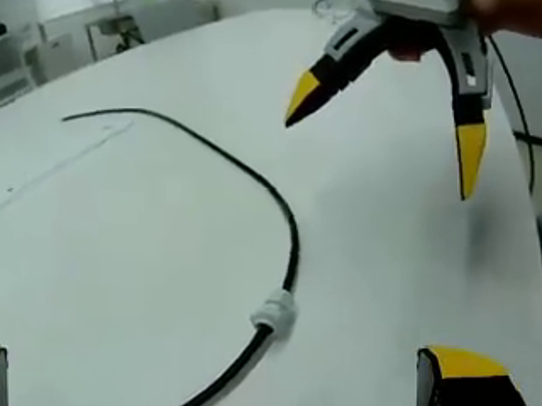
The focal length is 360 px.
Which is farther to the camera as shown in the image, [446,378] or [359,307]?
[359,307]

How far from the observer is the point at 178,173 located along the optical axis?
0.399 metres

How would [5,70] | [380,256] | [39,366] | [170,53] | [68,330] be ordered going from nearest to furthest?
[39,366]
[68,330]
[380,256]
[170,53]
[5,70]

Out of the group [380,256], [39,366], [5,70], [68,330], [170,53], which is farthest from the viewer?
[5,70]

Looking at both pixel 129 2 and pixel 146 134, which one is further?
pixel 129 2

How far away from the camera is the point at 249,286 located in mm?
258

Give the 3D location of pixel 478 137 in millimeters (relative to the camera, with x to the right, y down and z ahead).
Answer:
(146, -43, 216)

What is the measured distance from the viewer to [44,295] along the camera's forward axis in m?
0.247

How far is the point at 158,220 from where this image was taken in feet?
1.078

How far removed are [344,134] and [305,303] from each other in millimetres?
277

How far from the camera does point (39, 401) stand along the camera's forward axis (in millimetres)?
169

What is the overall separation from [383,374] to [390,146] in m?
0.300

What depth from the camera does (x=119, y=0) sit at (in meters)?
2.878

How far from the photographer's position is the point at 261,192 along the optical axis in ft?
1.182

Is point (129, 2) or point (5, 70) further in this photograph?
point (129, 2)

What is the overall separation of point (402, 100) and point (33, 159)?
60.7 centimetres

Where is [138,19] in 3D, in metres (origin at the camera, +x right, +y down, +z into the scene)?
(-0.545, -0.794, 1.315)

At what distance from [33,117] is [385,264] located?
0.767 meters

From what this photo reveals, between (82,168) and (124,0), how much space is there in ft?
10.806

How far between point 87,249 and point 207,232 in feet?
0.372

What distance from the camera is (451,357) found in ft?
0.314

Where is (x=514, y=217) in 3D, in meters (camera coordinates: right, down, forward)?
(0.246, 0.016, 0.299)

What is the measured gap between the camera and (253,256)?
285 mm
